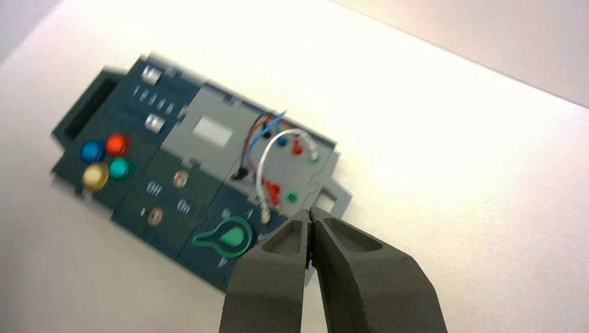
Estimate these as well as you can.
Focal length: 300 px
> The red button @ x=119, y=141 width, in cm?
Maybe 2.8cm.
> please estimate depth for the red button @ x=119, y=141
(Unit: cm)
The red button @ x=119, y=141 sits about 38.1cm away.
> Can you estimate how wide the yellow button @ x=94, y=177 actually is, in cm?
Best guess: 2.9cm.
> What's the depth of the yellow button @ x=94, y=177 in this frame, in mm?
Somewhere near 369mm.
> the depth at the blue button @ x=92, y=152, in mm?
I'd estimate 379mm.
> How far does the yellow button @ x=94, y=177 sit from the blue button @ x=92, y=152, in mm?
I get 34mm.
